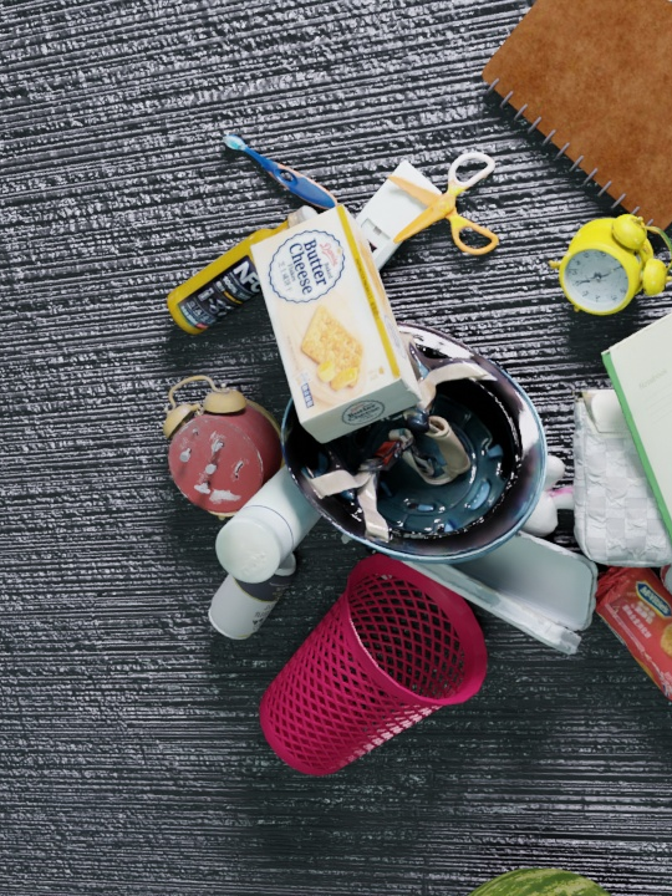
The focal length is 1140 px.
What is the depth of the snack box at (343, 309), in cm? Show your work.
Endpoints: (293, 224), (367, 426)
Physical size ≈ 20.3 cm
Size in pixels = √((367 - 293)² + (426 - 224)²) = 215 px
Distance = focal length × physical size / size in pixels = 1140 × 20.3 / 215 = 107.6 cm
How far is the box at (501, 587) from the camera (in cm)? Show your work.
Endpoints: (409, 562), (572, 654)
Physical size ≈ 19.7 cm
Size in pixels = √((572 - 409)² + (654 - 562)²) = 187 px
Distance = focal length × physical size / size in pixels = 1140 × 19.7 / 187 = 120.1 cm
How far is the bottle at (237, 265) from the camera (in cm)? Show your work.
Endpoints: (171, 315), (317, 211)
Physical size ≈ 18.5 cm
Size in pixels = √((317 - 171)² + (315 - 211)²) = 179 px
Distance = focal length × physical size / size in pixels = 1140 × 18.5 / 179 = 117.8 cm
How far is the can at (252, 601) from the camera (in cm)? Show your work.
Endpoints: (292, 553), (233, 639)
Physical size ≈ 12.1 cm
Size in pixels = √((292 - 233)² + (639 - 553)²) = 104 px
Distance = focal length × physical size / size in pixels = 1140 × 12.1 / 104 = 132.6 cm
